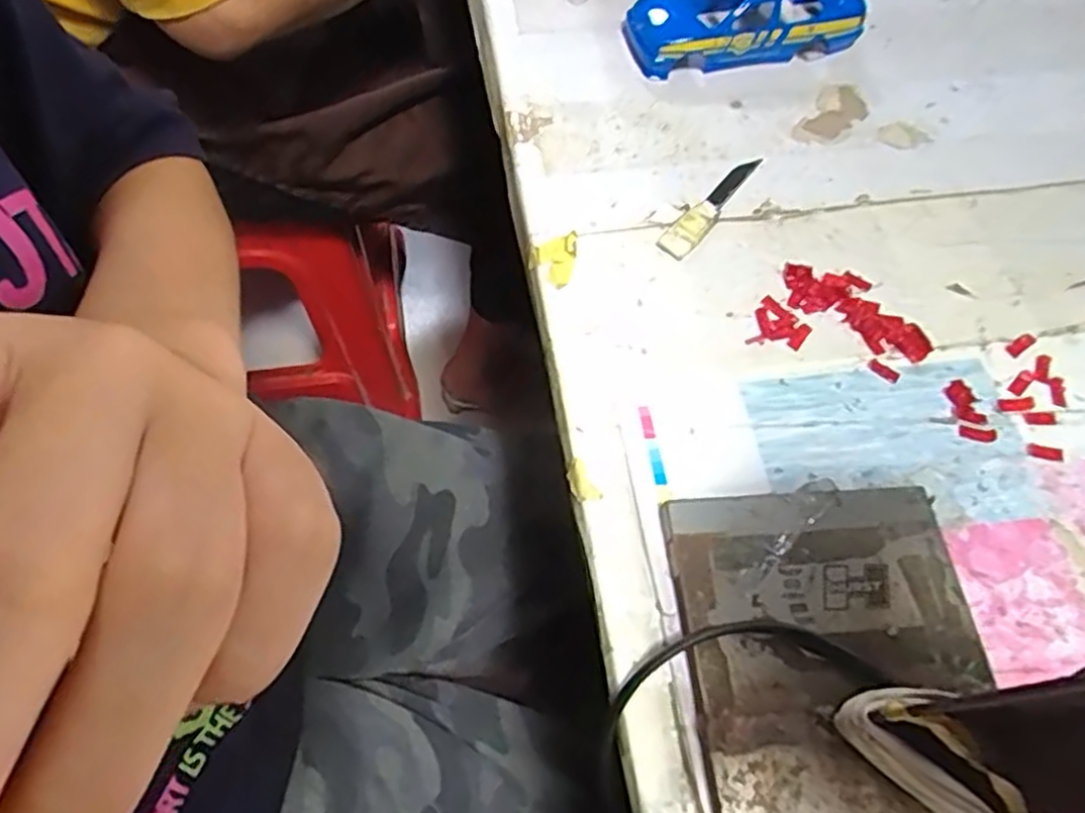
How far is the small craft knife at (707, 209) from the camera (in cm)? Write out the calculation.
Opposite edges: (665, 253), (760, 158)
Physical size across the line of sight ≈ 6.6 cm
Apparent size = √((760 - 665)² + (253 - 158)²) = 134 px
Focal length ≈ 730 px
Distance from the camera = focal length · physical size / apparent size = 730 · 6.6 / 134 = 36.0 cm
